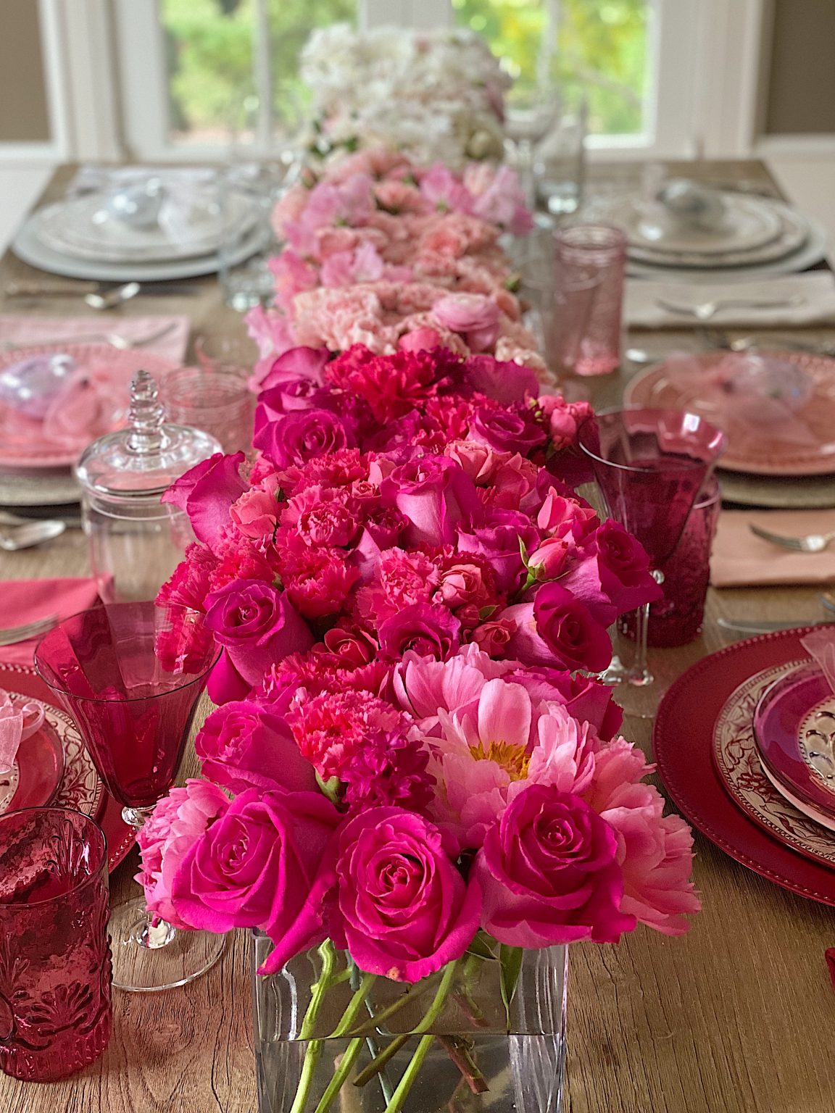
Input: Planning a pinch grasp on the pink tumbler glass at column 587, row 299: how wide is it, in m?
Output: 0.062m.
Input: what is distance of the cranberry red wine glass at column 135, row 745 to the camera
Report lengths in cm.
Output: 111.0cm.
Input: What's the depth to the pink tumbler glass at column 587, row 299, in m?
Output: 1.862m.
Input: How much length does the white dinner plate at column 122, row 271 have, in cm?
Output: 25.6cm.
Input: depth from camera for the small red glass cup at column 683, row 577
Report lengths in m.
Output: 1.415m.
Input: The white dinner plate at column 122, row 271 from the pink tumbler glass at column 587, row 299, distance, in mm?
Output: 555mm.
